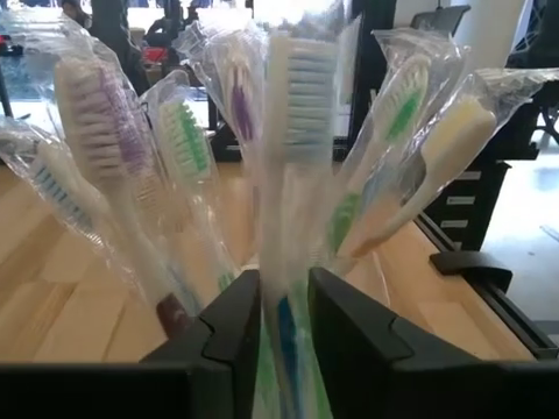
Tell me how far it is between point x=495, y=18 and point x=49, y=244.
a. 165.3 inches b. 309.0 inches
a
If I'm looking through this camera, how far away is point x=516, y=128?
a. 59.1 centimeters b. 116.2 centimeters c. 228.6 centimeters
a
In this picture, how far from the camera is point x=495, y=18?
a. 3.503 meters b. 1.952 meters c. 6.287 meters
a
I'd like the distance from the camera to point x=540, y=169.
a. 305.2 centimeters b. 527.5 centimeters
a
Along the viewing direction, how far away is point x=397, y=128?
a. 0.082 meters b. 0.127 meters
b
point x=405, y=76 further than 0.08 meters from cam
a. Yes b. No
a
